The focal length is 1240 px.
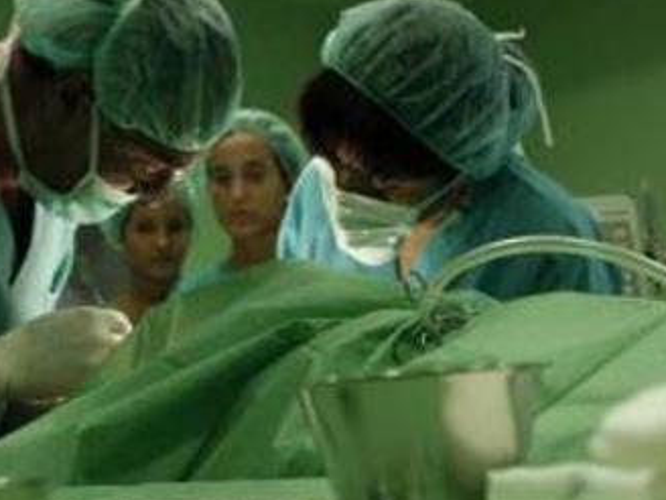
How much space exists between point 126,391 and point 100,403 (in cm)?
3

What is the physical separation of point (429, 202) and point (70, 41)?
2.51 ft

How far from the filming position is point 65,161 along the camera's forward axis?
1.59 m

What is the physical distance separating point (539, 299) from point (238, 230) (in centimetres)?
158

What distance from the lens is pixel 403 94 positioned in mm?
1924

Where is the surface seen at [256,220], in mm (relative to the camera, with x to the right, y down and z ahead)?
(-165, -63, 2662)

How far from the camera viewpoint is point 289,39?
395 cm

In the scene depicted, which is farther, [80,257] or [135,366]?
[80,257]

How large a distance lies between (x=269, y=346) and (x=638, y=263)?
514 millimetres

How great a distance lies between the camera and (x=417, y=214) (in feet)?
6.76

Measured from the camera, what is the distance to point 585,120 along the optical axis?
3.86 m

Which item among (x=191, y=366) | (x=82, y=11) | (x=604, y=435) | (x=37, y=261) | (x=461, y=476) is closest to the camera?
(x=604, y=435)

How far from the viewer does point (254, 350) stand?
1178 millimetres

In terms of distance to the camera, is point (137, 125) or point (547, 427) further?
point (137, 125)

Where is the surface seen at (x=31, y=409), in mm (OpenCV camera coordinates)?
(-382, 202, 1542)

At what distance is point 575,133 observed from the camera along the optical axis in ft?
12.8

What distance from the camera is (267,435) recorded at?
115 cm

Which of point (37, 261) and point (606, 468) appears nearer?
point (606, 468)

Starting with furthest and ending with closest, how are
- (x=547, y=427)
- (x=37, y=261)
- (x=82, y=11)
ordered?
1. (x=37, y=261)
2. (x=82, y=11)
3. (x=547, y=427)

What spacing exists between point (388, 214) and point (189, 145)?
0.58 m

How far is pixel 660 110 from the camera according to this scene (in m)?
3.63

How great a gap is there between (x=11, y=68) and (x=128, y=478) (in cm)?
61

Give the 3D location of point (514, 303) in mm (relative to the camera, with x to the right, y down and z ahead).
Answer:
(168, 51, 1175)
